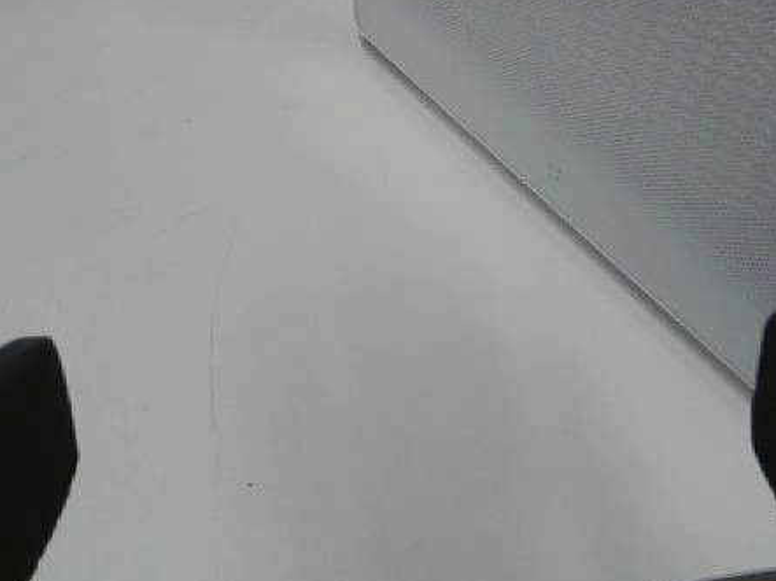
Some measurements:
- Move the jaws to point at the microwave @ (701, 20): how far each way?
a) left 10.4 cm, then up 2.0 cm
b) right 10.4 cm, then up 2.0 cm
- b
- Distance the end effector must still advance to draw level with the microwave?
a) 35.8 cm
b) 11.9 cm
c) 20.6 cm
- c
